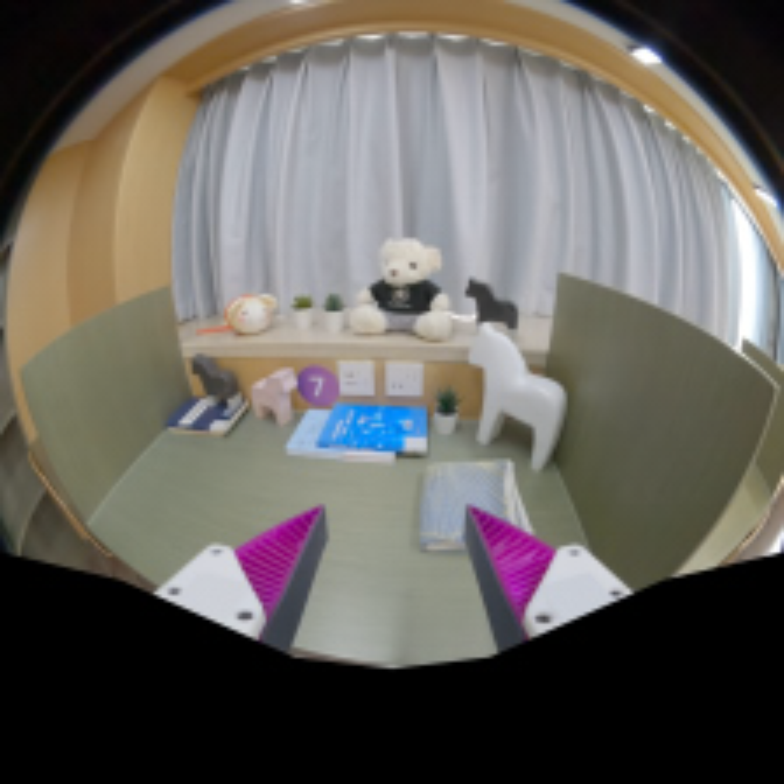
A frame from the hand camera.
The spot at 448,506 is 0.016 m above the work surface.
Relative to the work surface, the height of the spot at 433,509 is 0.016 m.
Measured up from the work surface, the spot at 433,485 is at 0.017 m.
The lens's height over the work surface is 0.428 m.
